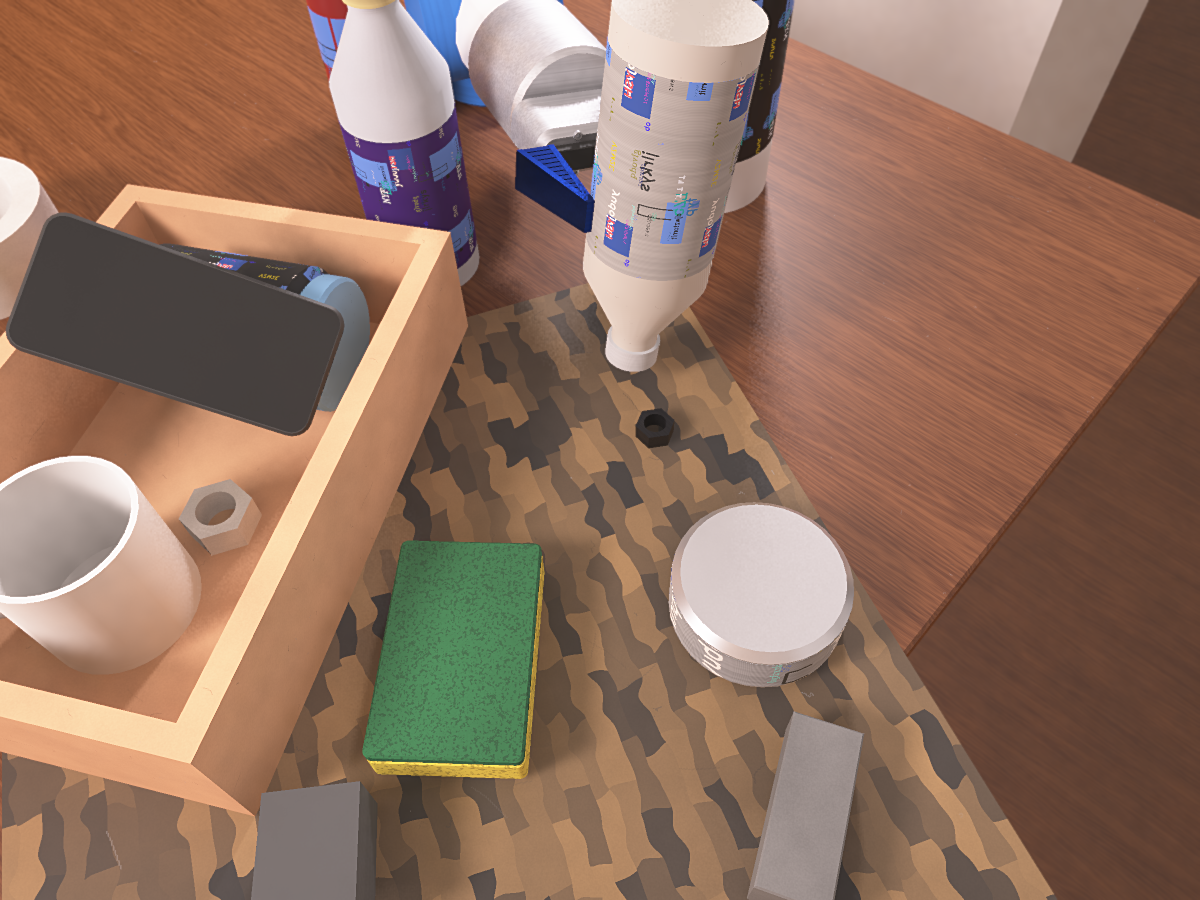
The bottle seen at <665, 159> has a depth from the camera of 40 centimetres.
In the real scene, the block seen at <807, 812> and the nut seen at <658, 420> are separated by 23 centimetres, point to point.
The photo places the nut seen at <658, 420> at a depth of 52 centimetres.
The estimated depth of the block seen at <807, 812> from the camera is 37 centimetres.
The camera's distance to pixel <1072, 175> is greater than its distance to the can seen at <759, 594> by 23 centimetres.
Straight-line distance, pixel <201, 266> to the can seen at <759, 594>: 31 centimetres.
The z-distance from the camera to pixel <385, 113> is 48 centimetres.
